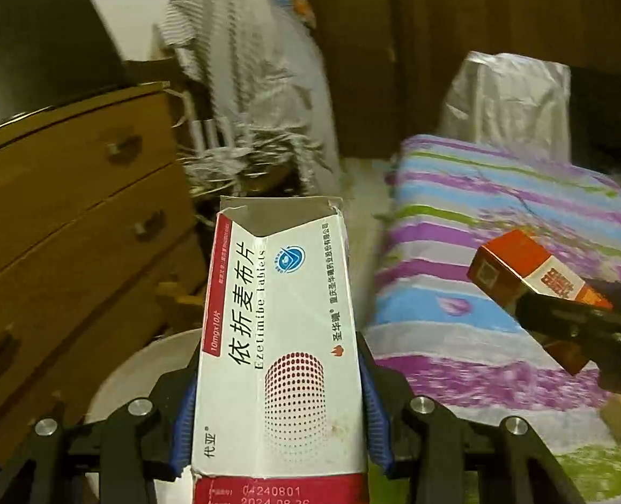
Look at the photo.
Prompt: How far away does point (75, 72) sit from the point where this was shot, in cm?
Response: 59 cm

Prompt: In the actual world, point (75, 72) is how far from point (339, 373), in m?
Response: 0.94 m

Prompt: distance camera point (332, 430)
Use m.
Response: 0.08 m

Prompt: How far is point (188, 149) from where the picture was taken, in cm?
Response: 115 cm

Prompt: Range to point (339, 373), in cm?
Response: 9 cm

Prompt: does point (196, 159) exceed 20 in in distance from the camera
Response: Yes

